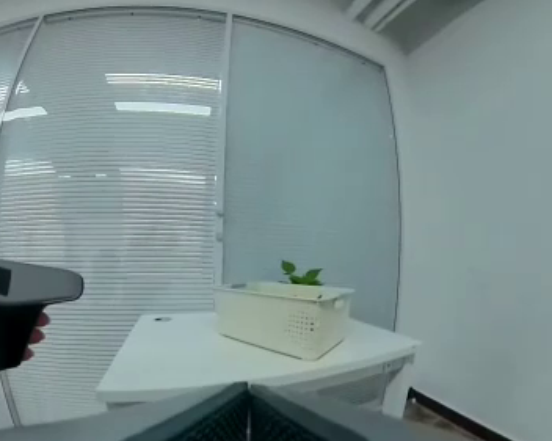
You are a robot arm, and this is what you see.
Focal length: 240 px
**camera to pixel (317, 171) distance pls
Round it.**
122 centimetres

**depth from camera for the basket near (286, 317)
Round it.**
50 centimetres

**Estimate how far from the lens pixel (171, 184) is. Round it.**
96 centimetres

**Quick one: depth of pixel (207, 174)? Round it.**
102 centimetres

